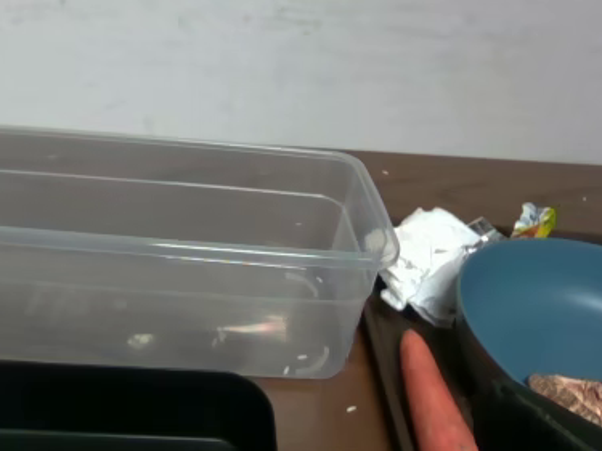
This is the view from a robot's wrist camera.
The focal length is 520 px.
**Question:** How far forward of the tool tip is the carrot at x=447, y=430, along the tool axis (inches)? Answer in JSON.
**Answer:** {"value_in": 4.6}

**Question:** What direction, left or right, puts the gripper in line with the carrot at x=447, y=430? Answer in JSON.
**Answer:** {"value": "right"}

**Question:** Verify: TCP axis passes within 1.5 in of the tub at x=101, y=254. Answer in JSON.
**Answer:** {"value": false}

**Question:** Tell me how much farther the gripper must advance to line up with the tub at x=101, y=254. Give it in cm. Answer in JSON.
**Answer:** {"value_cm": 15.1}

